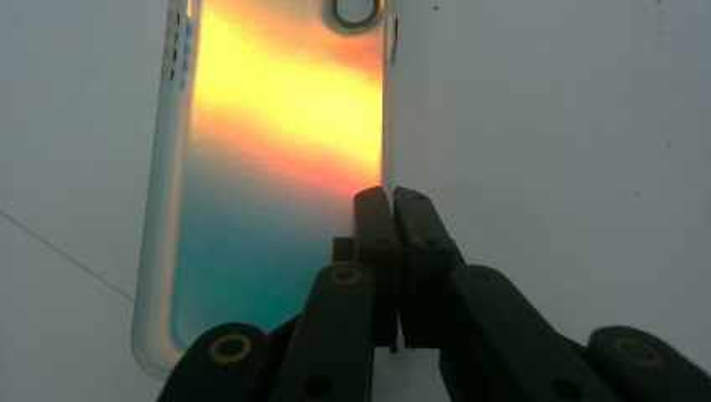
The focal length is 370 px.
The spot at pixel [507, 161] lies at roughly 0.118 m from the camera.
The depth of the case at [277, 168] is 0.100 m.
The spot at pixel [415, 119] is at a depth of 0.124 m.
